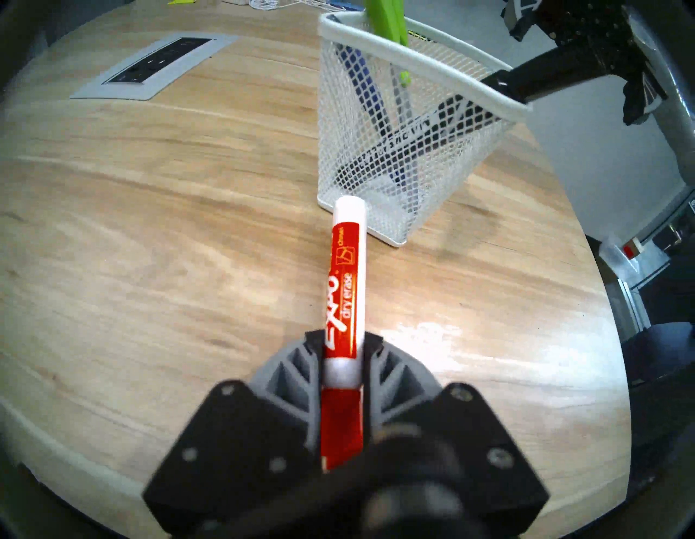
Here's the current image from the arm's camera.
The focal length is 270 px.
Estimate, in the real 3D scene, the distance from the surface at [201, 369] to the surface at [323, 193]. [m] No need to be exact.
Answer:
0.13
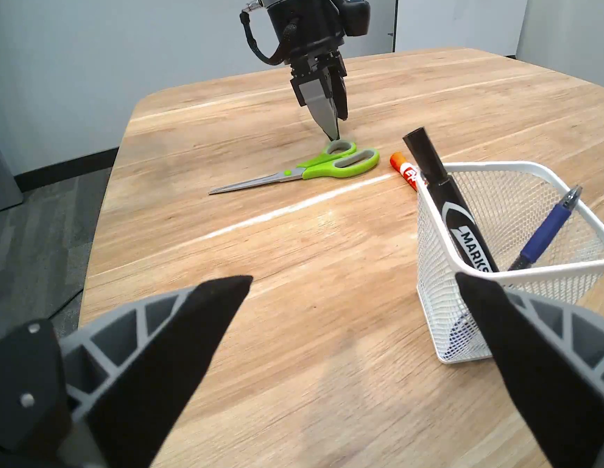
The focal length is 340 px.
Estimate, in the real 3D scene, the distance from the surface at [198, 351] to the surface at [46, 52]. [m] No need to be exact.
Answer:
2.05
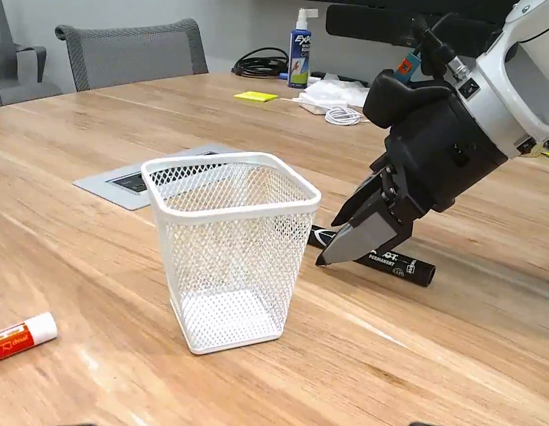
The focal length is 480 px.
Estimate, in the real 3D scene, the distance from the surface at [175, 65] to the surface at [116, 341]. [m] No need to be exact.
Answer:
1.19
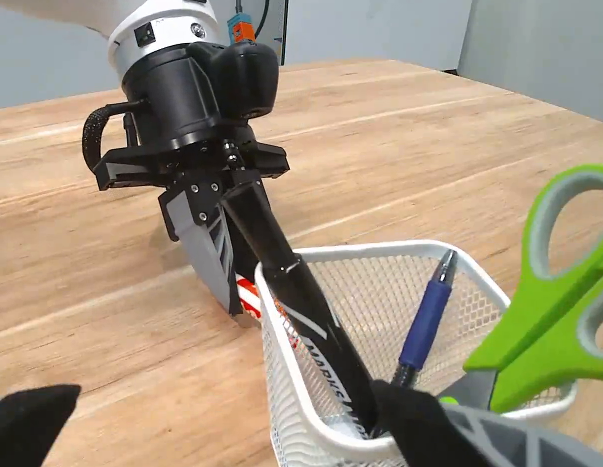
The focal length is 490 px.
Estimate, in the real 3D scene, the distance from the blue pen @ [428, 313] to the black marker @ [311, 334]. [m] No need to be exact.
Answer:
0.06
